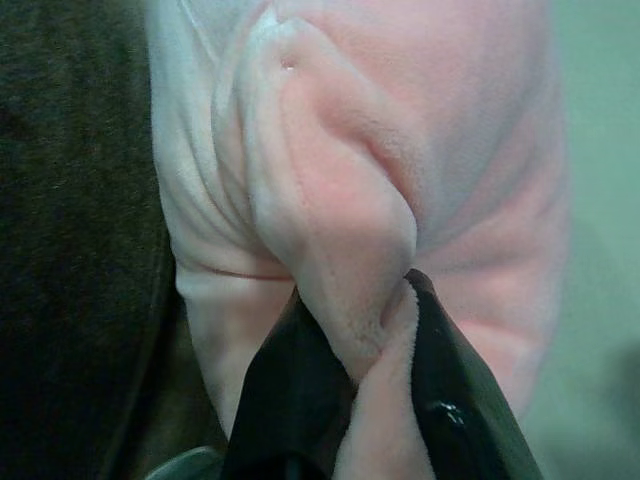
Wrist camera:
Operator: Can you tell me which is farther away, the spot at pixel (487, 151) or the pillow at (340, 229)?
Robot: the spot at pixel (487, 151)
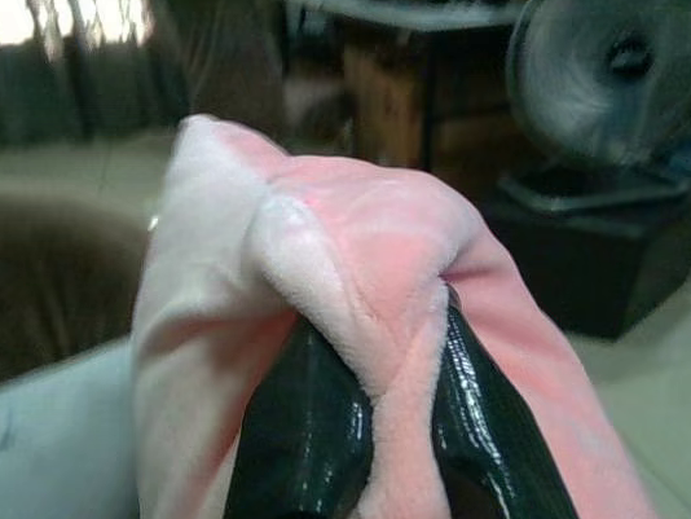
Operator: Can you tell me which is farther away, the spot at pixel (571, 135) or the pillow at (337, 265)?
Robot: the spot at pixel (571, 135)
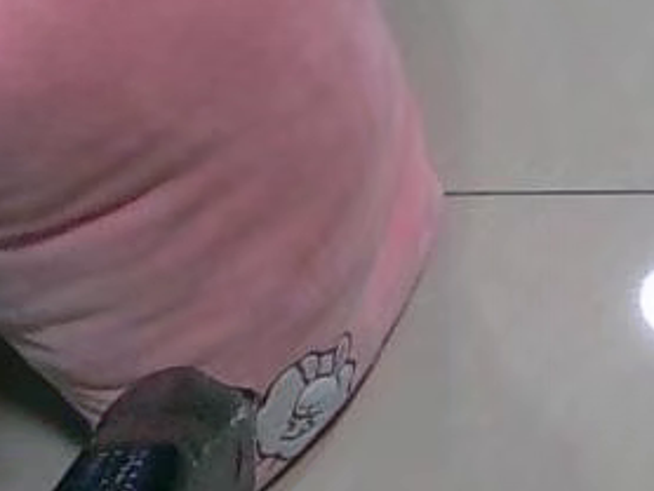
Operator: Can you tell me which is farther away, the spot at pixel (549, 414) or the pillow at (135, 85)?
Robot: the spot at pixel (549, 414)
